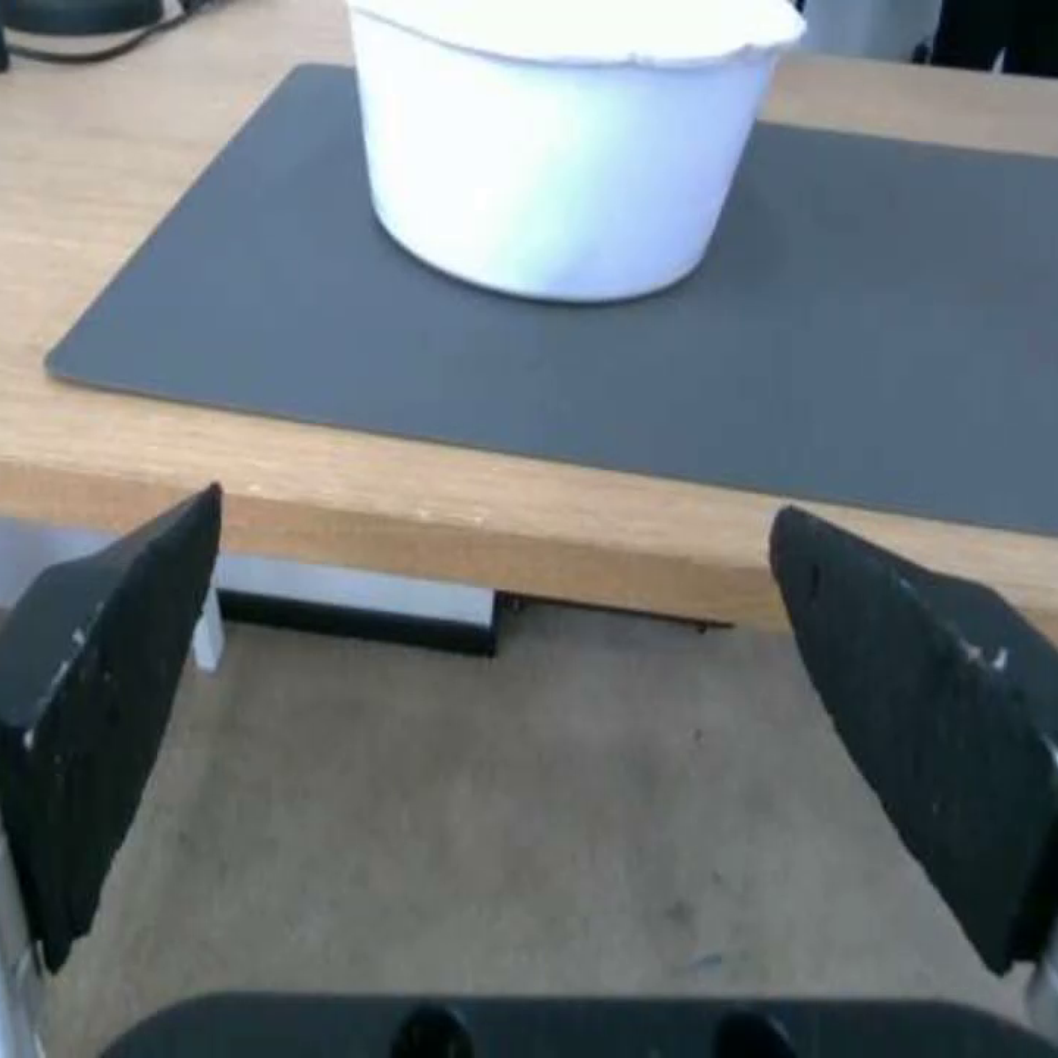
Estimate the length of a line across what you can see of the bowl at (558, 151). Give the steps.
Actual size ≈ 18.1 cm
Opposite edges: (365, 151), (742, 151)
Size in pixels = 742 − 365 = 377 px
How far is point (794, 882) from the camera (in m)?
1.049
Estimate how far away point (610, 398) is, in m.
0.300
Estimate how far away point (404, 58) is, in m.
0.304
